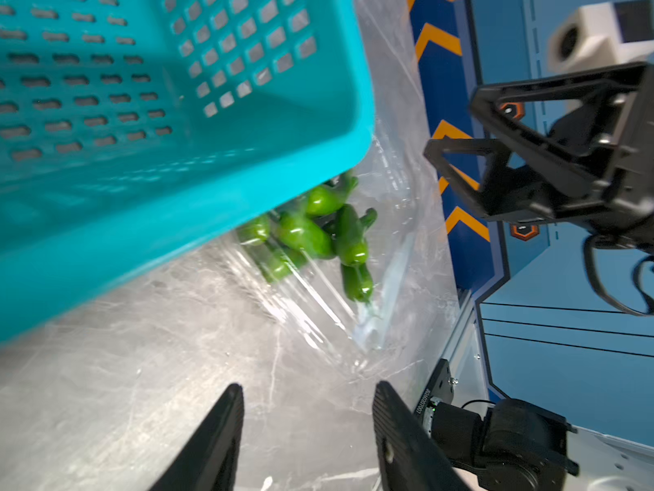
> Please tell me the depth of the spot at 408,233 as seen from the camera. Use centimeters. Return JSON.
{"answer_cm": 39.9}
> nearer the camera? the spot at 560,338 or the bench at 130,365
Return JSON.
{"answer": "bench at 130,365"}
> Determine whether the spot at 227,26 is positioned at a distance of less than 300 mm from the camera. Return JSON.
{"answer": true}
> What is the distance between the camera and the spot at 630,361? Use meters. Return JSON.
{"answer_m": 0.504}
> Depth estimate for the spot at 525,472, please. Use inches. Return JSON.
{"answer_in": 11.9}
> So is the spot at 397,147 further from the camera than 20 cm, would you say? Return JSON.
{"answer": true}
